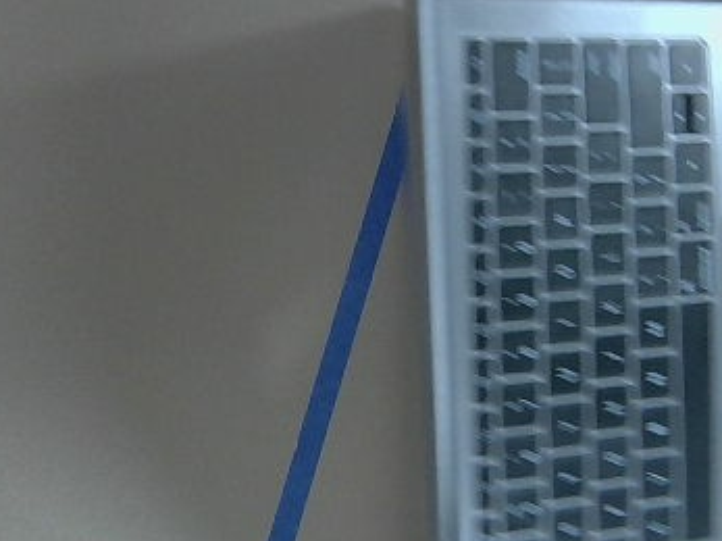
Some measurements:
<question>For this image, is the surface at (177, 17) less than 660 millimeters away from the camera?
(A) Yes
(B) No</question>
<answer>(A) Yes</answer>
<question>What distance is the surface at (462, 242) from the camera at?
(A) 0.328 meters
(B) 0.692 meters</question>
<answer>(A) 0.328 meters</answer>
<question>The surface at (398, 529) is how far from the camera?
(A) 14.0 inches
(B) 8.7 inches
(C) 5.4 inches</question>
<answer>(A) 14.0 inches</answer>
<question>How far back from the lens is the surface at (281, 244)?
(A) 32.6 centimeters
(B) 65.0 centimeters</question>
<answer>(A) 32.6 centimeters</answer>
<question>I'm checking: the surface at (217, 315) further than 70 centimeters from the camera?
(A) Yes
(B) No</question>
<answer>(B) No</answer>
